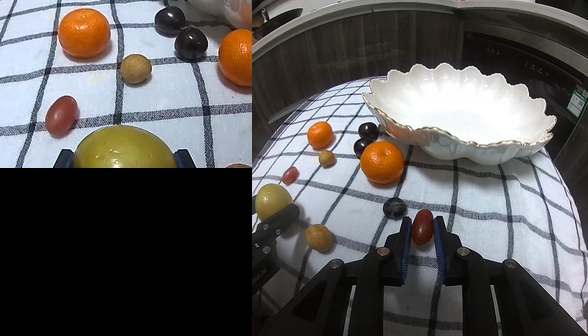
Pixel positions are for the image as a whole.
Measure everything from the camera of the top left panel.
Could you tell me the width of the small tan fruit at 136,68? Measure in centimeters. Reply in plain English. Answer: Width-wise, the small tan fruit at 136,68 comes in at 2.4 cm.
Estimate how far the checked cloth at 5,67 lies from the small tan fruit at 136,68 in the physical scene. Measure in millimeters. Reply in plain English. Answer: Measured point to point, the small tan fruit at 136,68 and the checked cloth at 5,67 are 118 mm apart.
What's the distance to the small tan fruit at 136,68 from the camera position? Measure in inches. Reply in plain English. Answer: Relative to the camera, the small tan fruit at 136,68 sits at a depth of 7.1 in.
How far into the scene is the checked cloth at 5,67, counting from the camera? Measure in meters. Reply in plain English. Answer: Looking through the camera, the checked cloth at 5,67 is about 0.207 m away.
